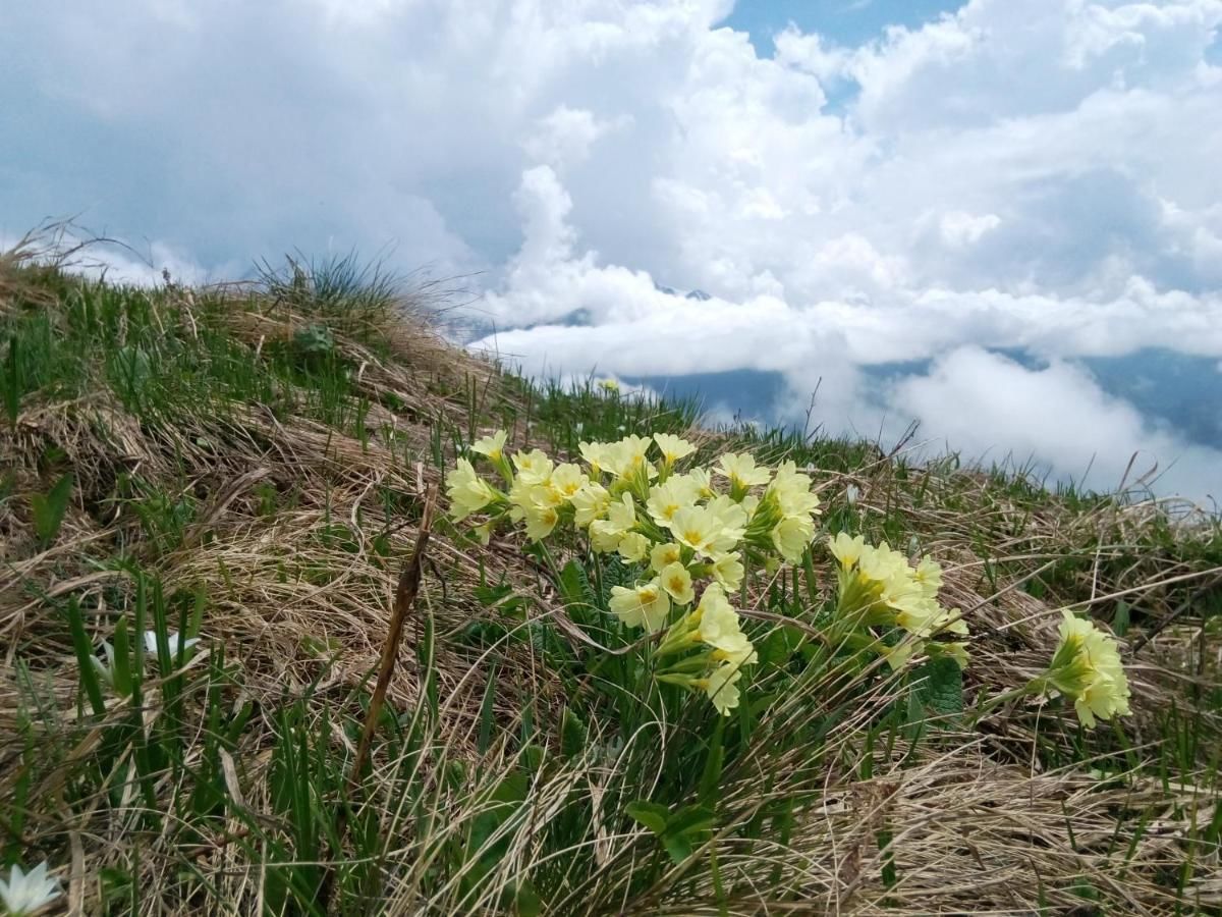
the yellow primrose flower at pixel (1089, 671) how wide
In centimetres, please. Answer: About 3.9 cm.
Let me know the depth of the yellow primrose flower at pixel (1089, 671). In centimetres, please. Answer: About 56.6 cm.
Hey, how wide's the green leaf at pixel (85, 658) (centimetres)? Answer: Looks like 0.7 cm.
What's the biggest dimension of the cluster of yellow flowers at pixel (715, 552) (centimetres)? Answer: Somewhere around 32.5 cm.
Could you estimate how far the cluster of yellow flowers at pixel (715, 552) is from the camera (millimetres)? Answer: The cluster of yellow flowers at pixel (715, 552) sits about 540 mm away.
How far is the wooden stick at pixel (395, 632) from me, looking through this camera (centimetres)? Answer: Estimated at 48.1 cm.
